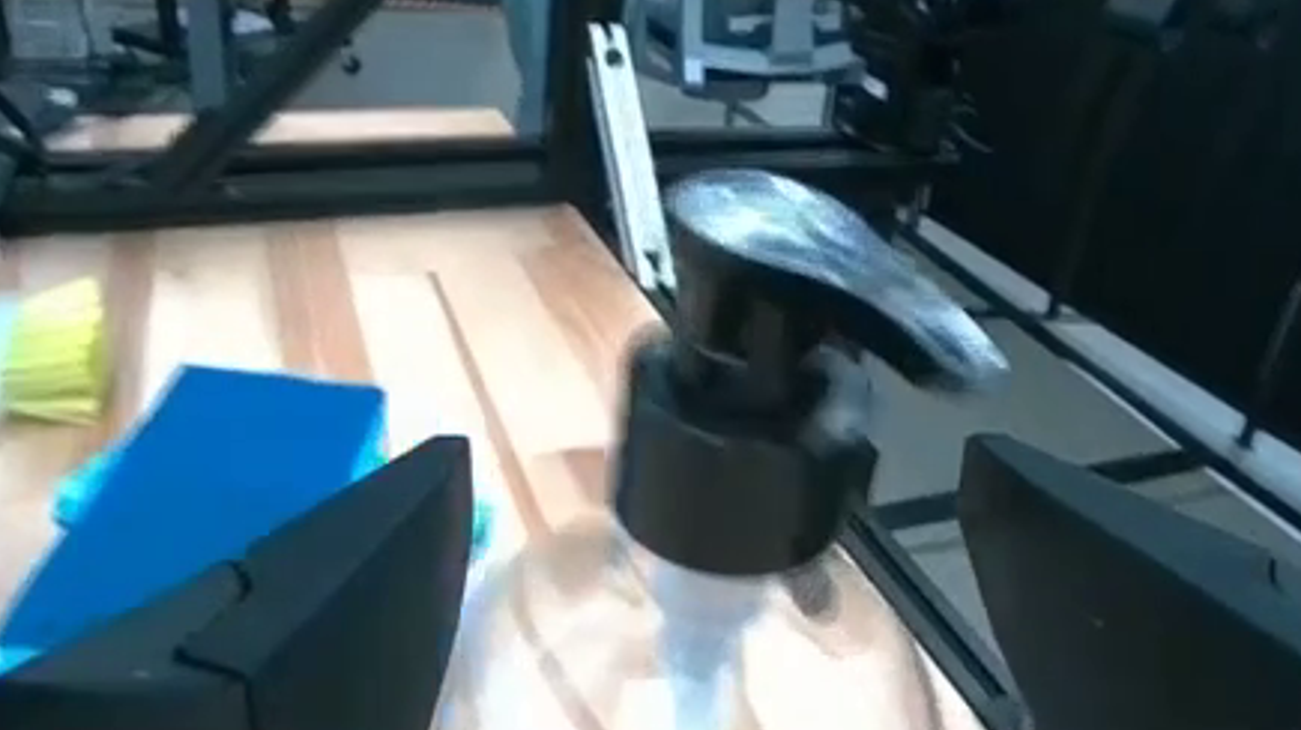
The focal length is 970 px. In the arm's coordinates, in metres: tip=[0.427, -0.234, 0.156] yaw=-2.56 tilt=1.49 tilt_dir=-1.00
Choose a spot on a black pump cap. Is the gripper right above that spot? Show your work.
Black pump cap: at (758, 405)
Spot straight below the gripper: (723, 485)
Gap right in the image ≈ 0.002 m
Gap up in the image ≈ 0.000 m
Image right, in the arm's axes = (cos(yaw), sin(yaw)) = (cos(-2.56), sin(-2.56)) = (-0.836, -0.549)
Image up, in the arm's axes = (-sin(yaw), cos(yaw)) = (0.549, -0.836)
Move = gap right * image right + gap up * image up = 0.002 * (-0.836, -0.549) + 0.000 * (0.549, -0.836) = (-0.002, -0.001) m
New position = tip + move = (0.427, -0.234) + (-0.002, -0.001) = (0.425, -0.235) m
Length of the move = sqrt((-0.002)^2 + (-0.001)^2) = 0.002 m
Lined up (within 0.02 m)? 0.002 < 0.02, so yes
